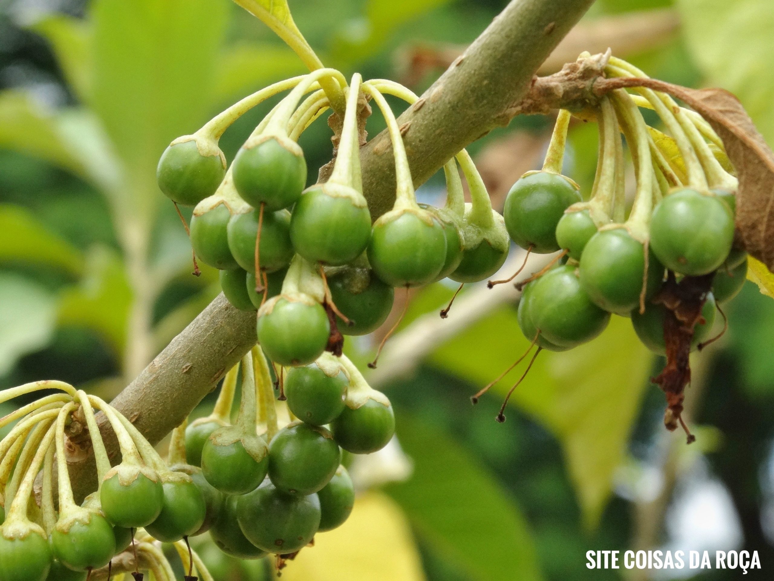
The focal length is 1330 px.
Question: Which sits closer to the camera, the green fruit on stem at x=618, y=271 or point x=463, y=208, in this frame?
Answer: the green fruit on stem at x=618, y=271

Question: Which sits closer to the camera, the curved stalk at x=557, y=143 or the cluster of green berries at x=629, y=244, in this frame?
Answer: the cluster of green berries

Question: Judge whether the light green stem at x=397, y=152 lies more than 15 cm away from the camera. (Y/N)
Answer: Y

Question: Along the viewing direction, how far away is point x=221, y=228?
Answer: 19.5 cm

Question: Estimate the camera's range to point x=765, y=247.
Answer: 18.0 cm

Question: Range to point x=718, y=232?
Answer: 17.8 cm

